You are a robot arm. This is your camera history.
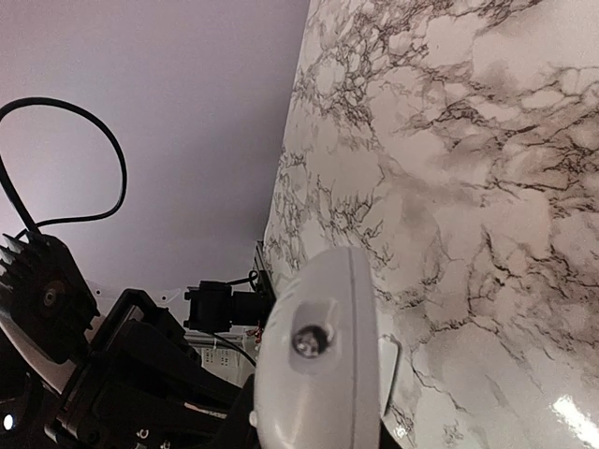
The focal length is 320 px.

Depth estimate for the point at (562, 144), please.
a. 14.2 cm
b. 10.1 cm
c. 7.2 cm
b. 10.1 cm
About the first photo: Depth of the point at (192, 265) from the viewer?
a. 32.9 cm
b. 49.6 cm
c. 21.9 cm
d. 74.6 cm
d. 74.6 cm
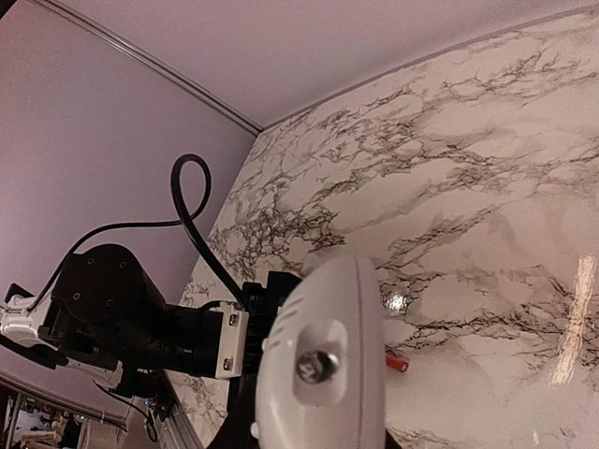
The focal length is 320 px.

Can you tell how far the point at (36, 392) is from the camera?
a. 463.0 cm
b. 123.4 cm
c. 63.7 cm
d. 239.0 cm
c. 63.7 cm
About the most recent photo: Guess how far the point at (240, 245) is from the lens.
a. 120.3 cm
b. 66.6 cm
b. 66.6 cm
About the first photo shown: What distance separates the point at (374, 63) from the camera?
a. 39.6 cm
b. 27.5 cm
b. 27.5 cm
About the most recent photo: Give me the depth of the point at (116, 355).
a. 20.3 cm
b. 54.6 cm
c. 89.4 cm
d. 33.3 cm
a. 20.3 cm
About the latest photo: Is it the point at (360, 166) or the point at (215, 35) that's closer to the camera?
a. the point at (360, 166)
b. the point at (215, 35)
a. the point at (360, 166)
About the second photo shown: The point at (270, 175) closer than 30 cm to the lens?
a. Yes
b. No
b. No
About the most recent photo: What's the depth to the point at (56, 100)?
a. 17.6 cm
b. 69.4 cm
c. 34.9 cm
b. 69.4 cm
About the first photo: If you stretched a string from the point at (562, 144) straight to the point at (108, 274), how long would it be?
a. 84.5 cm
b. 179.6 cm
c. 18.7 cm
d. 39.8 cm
a. 84.5 cm
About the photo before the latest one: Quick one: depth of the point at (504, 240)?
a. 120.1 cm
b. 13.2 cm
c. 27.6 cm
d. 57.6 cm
b. 13.2 cm
